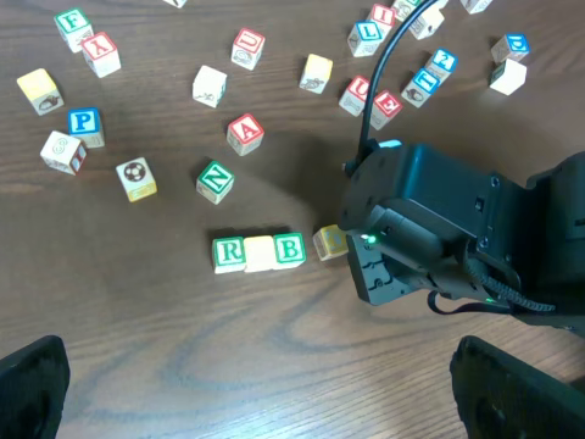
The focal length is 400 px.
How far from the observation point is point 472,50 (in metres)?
0.599

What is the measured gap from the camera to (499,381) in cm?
7.9

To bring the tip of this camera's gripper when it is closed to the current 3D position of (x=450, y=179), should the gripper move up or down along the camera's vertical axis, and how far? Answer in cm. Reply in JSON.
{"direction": "up", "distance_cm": 5.5}

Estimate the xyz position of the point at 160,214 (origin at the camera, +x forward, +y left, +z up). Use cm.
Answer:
(41.2, 14.2, 0.6)

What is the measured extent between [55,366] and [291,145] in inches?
16.18

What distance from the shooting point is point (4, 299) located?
0.350 m

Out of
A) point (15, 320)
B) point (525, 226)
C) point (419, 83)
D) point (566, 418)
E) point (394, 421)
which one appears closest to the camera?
point (566, 418)

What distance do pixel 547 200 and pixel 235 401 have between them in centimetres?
30.6

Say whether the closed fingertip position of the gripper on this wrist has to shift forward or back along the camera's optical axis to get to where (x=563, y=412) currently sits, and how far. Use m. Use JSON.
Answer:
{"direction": "back", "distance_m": 0.030}

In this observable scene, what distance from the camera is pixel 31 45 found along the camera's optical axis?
17.06 inches

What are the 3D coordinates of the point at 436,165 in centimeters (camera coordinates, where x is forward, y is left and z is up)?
(21.7, -7.6, 2.9)

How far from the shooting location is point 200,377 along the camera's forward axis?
0.375m

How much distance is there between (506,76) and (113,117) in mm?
512

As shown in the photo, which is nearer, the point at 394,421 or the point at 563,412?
the point at 563,412

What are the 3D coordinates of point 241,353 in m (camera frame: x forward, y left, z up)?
(0.391, 0.051, -0.133)

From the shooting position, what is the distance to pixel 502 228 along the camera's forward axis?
22.2 centimetres

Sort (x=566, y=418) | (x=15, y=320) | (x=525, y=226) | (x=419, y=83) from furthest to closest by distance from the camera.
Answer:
(x=419, y=83)
(x=15, y=320)
(x=525, y=226)
(x=566, y=418)

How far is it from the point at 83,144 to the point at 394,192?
0.334m

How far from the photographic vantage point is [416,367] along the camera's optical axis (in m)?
0.432

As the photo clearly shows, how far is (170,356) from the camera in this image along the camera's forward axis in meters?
0.373

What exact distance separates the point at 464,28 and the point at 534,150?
208mm

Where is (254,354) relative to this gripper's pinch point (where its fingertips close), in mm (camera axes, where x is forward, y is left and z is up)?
(299, 30, -101)

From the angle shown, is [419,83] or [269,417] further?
[419,83]

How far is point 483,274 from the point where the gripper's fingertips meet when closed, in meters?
0.168

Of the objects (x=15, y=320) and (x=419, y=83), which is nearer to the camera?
(x=15, y=320)

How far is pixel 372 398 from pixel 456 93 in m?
0.414

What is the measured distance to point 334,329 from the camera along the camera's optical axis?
1.386ft
